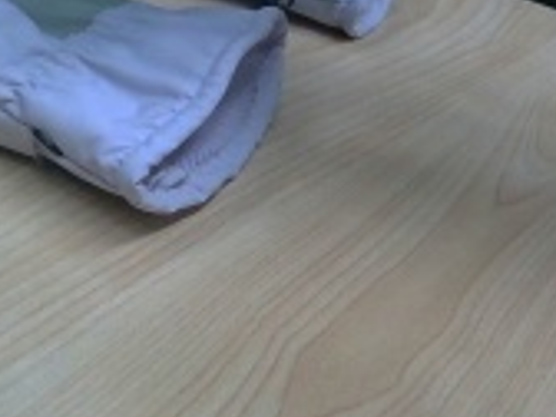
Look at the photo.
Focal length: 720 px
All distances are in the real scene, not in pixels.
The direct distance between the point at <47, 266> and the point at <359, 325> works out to 3.3 in.
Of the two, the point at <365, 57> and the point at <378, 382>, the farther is the point at <365, 57>.
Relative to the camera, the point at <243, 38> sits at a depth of 9.0 in.
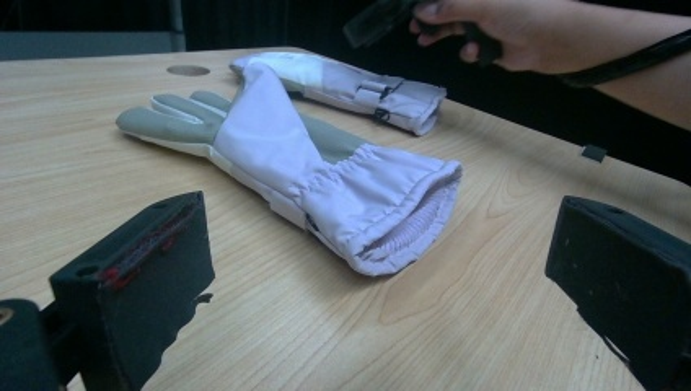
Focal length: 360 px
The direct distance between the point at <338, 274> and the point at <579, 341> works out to 4.7 in.
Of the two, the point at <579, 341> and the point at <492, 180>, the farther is the point at <492, 180>.
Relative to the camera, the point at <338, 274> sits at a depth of 7.1 in.
